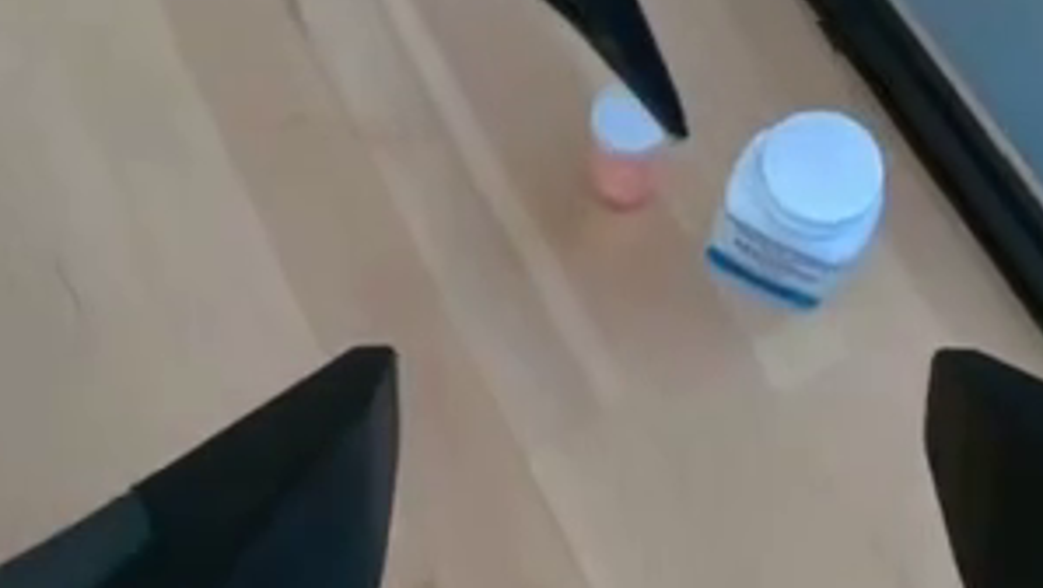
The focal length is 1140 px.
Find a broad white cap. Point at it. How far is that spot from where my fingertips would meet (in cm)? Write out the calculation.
Where the fingertips would meet: pixel (659, 390), depth ~ 10.9 cm
Broad white cap: pixel (817, 152), depth ~ 36.2 cm
Forward = object depth - fingertip depth = 36.2 - 10.9 = 25.3 cm
Right of the fingertips ~ 7.5 cm
Down from the fingertips ~ -3.3 cm
Straight-line distance = sqrt(forward**2 + right**2 + down**2) = sqrt(25.3**2 + 7.5**2 + (-3.3)**2) = 26.6 cm
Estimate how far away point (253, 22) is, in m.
0.473
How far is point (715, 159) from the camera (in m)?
0.454
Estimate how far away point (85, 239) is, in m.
0.436
